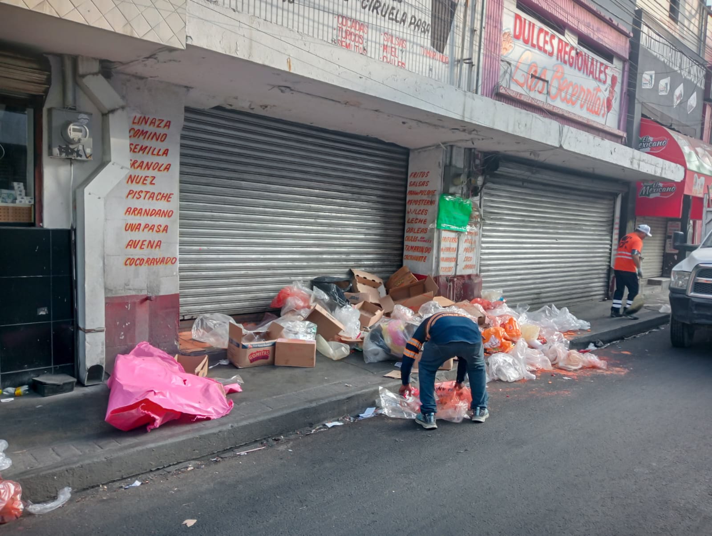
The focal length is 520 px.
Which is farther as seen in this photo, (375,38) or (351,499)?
(375,38)

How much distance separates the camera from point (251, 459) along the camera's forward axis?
410 cm

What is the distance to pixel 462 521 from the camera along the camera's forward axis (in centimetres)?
316

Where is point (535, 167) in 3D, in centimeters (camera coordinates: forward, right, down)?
(1062, 365, -205)

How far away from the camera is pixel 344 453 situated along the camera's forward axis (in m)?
4.21

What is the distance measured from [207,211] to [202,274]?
81 centimetres

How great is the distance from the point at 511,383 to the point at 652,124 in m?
10.5

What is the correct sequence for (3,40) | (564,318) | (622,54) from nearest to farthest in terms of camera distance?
(3,40) → (564,318) → (622,54)

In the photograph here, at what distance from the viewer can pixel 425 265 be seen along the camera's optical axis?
8.91 m

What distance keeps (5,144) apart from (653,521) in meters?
5.82

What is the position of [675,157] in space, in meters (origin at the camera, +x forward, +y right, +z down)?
(12.88, 7.89, -2.72)

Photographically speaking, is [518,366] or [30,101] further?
[518,366]

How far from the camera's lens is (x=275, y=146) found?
7266mm

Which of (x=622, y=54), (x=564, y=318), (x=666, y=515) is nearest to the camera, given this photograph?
(x=666, y=515)

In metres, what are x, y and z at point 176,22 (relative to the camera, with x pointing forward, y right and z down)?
(4.40, -1.51, -2.07)

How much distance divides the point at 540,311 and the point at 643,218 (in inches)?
308

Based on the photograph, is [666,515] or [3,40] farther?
[3,40]

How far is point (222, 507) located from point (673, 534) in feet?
8.89

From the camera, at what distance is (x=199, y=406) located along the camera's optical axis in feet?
14.4

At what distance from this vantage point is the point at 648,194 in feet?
44.5

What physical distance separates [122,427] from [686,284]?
25.5ft

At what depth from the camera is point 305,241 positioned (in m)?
7.81

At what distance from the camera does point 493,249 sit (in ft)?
33.7
